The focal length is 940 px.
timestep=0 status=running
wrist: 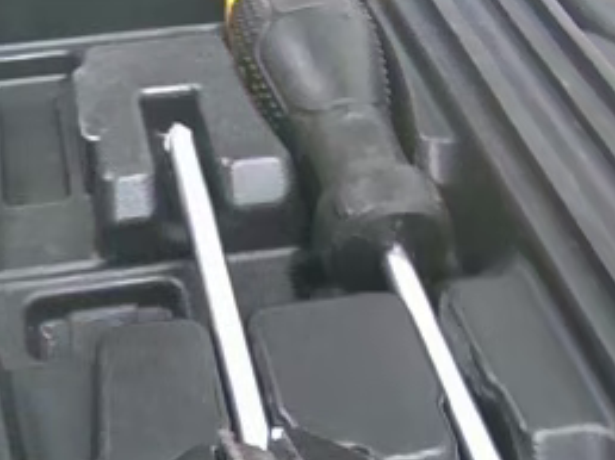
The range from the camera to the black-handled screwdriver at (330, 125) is 158 millimetres.
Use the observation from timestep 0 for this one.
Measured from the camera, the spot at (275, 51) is 172 millimetres away.
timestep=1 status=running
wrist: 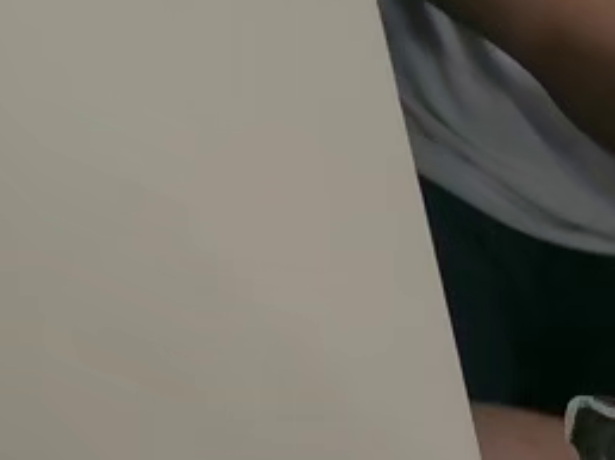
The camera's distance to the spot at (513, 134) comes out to 639 millimetres.
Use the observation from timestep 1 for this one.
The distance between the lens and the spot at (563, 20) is 531 millimetres.
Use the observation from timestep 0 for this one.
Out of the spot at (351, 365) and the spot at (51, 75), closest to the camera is the spot at (351, 365).
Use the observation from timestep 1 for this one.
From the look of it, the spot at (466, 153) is 650 millimetres from the camera.
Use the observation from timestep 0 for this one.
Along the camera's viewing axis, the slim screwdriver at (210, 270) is 138 millimetres out.
